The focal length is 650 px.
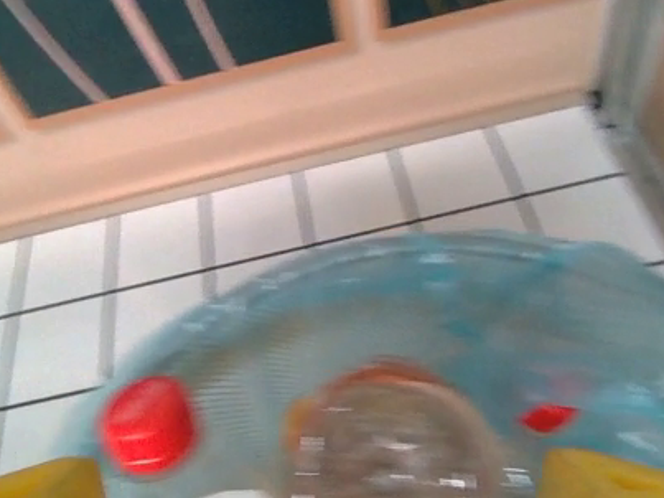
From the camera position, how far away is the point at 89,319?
60.6 cm

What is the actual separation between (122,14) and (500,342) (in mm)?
455

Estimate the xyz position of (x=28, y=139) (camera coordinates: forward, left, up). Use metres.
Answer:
(0.632, 0.302, 0.109)

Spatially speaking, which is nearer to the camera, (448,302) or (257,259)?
(448,302)

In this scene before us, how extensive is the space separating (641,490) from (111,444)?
0.172 m

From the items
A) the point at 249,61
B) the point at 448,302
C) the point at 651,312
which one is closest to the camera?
the point at 651,312

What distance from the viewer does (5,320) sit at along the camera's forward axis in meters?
0.621

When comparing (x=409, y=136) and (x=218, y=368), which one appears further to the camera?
(x=409, y=136)

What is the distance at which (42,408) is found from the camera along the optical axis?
1.831ft

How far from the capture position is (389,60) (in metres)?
0.633

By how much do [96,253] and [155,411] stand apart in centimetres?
48.1

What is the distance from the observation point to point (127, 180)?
69.6 centimetres

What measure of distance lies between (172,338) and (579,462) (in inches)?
7.36

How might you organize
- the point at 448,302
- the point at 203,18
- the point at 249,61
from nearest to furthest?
the point at 448,302
the point at 203,18
the point at 249,61

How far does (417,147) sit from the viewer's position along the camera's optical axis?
0.665 m

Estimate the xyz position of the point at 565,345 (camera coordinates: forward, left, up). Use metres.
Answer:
(0.225, -0.080, -0.033)

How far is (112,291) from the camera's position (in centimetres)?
62.1

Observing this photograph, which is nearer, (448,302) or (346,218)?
(448,302)

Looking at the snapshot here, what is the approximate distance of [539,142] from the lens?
643 mm

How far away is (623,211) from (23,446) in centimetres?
55.7

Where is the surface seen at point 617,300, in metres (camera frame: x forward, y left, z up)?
(0.218, -0.094, -0.017)

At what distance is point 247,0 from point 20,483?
0.540m

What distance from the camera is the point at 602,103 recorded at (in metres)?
0.681
